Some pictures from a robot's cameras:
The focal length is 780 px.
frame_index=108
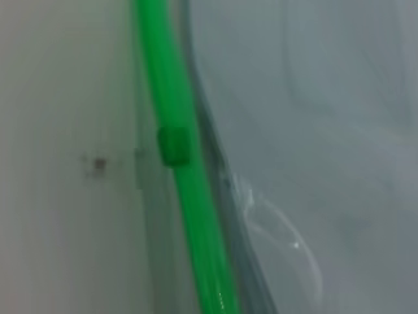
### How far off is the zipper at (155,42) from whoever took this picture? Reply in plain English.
The estimated depth of the zipper at (155,42) from the camera is 22 cm.

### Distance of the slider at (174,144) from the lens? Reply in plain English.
The camera is separated from the slider at (174,144) by 22 cm.

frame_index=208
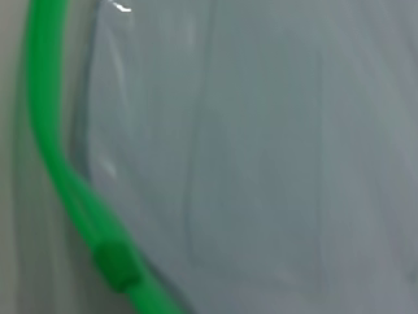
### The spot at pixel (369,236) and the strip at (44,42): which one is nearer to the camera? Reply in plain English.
The spot at pixel (369,236) and the strip at (44,42) differ in depth, and the closer of them is the strip at (44,42).

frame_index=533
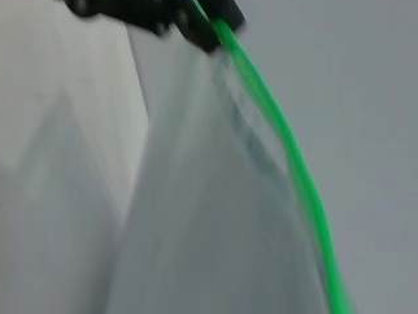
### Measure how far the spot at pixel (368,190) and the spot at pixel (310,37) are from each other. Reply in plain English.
The distance of the spot at pixel (368,190) from the spot at pixel (310,37) is about 11 cm.

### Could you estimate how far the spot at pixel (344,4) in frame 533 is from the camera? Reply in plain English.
The depth of the spot at pixel (344,4) in frame 533 is 50 cm.

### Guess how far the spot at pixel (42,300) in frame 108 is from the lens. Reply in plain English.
The camera is separated from the spot at pixel (42,300) in frame 108 by 19 cm.

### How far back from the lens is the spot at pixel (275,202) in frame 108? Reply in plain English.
The camera's distance to the spot at pixel (275,202) in frame 108 comes out to 24 cm.

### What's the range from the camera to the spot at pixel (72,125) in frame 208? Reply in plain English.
The camera sees the spot at pixel (72,125) in frame 208 at a depth of 21 cm.

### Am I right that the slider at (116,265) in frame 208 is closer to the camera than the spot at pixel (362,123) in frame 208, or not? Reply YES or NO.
YES.

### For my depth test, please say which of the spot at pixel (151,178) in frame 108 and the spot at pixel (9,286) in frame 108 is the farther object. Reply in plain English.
Between the spot at pixel (151,178) in frame 108 and the spot at pixel (9,286) in frame 108, the more distant from the lens is the spot at pixel (151,178) in frame 108.

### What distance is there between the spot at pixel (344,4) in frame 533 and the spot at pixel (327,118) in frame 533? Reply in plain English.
The 3D distance between the spot at pixel (344,4) in frame 533 and the spot at pixel (327,118) in frame 533 comes to 7 cm.

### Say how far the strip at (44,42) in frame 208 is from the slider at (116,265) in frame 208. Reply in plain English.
The actual distance between the strip at (44,42) in frame 208 and the slider at (116,265) in frame 208 is close to 6 cm.

